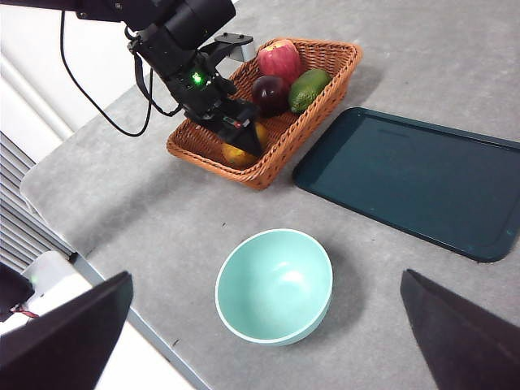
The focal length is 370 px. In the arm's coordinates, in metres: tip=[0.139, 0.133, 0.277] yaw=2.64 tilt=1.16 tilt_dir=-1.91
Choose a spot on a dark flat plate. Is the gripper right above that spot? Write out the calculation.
Dark flat plate: at (407, 178)
Where the gripper would land: below the image
Offset right in the image ≈ 0.092 m
Offset up in the image ≈ 0.261 m
Image right, in the arm's axes = (cos(yaw), sin(yaw)) = (cos(2.64), sin(2.64)) = (-0.877, 0.481)
Image up, in the arm's axes = (-sin(yaw), cos(yaw)) = (-0.481, -0.877)
Move = offset right × image right + offset up × image up = 0.092 × (-0.877, 0.481) + 0.261 × (-0.481, -0.877) = (-0.206, -0.185) m
Target = tip + move = (0.139, 0.133) + (-0.206, -0.185) = (-0.067, -0.052) m
Distance to move = √((-0.206)² + (-0.185)²) = 0.277 m
Lined up (within 0.02 m)? 0.277 ≥ 0.02, so no
